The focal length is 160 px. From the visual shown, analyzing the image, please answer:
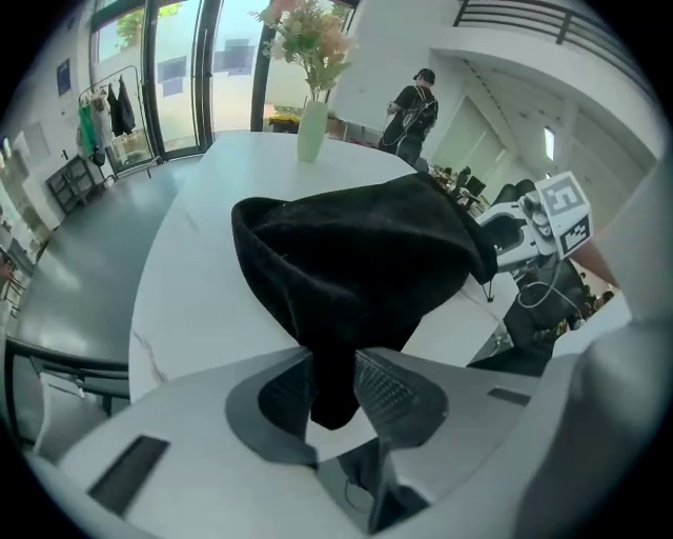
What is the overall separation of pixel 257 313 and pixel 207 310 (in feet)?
0.143

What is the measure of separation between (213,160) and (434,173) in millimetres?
4119

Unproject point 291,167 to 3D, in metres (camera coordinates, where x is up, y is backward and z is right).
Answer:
(0.200, -0.280, -0.086)

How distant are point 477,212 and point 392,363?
4.580 meters

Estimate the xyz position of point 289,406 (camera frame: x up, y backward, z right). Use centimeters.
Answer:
(-6.9, -6.3, -2.3)

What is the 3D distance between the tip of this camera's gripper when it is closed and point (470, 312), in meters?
0.200

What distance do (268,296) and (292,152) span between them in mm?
377

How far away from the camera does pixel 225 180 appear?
211mm

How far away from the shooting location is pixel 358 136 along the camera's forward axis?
69.54 inches

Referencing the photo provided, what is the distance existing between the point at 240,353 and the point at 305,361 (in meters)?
0.059

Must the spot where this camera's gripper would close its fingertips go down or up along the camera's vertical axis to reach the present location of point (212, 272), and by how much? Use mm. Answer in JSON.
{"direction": "up", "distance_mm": 50}

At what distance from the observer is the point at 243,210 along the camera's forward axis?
0.484 feet

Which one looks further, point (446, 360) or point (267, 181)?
point (267, 181)

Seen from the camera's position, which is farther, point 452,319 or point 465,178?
point 465,178

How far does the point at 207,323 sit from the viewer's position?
10.4 centimetres

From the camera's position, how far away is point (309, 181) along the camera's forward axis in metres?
0.261

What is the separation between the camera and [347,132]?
1.679 meters

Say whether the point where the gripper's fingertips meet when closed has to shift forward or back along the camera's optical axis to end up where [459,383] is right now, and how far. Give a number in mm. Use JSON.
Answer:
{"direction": "back", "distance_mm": 67}

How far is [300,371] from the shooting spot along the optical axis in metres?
0.075

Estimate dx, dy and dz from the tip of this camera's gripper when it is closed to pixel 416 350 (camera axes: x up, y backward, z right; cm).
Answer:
(-2.6, -2.4, 7.1)

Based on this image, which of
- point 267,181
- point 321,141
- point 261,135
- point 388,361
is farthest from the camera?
point 261,135

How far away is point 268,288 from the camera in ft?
0.406

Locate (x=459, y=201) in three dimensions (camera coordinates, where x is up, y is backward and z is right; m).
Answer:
(1.454, -2.788, 2.683)

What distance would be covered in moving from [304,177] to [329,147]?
0.831 ft

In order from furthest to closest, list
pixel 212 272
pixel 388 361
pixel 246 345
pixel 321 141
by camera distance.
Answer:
pixel 321 141 → pixel 212 272 → pixel 246 345 → pixel 388 361

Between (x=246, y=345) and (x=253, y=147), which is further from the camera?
(x=253, y=147)

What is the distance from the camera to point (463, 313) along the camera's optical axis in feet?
0.585
